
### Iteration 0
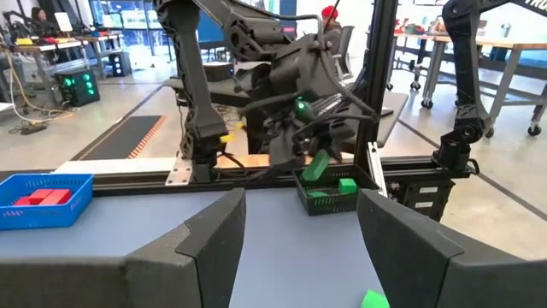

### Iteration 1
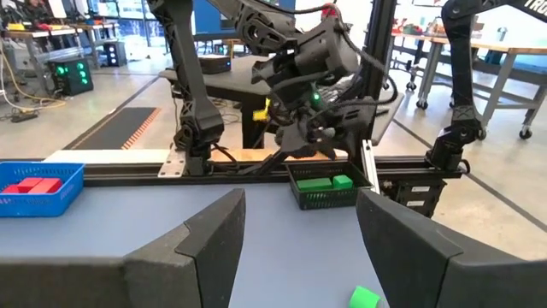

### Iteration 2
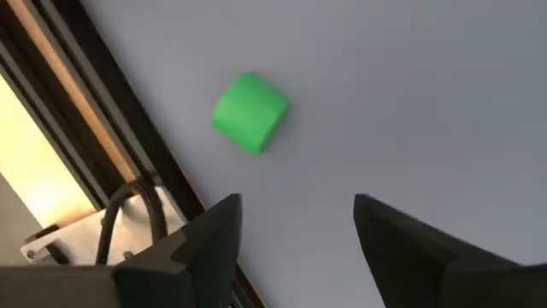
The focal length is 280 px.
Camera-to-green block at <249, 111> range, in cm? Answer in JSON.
{"value_cm": 15.3}
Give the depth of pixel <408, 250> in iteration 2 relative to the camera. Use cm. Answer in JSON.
{"value_cm": 7.0}
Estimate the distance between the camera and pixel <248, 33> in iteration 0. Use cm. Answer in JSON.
{"value_cm": 35.9}
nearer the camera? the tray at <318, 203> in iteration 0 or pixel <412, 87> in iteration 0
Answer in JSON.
{"value": "tray at <318, 203> in iteration 0"}
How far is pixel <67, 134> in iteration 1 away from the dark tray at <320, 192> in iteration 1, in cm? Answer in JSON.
{"value_cm": 312.8}
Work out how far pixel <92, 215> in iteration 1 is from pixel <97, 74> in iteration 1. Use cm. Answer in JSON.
{"value_cm": 564.4}
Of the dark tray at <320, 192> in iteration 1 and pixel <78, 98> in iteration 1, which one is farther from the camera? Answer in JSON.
{"value": "pixel <78, 98> in iteration 1"}
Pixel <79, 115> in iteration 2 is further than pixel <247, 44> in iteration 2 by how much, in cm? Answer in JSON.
{"value_cm": 3.2}
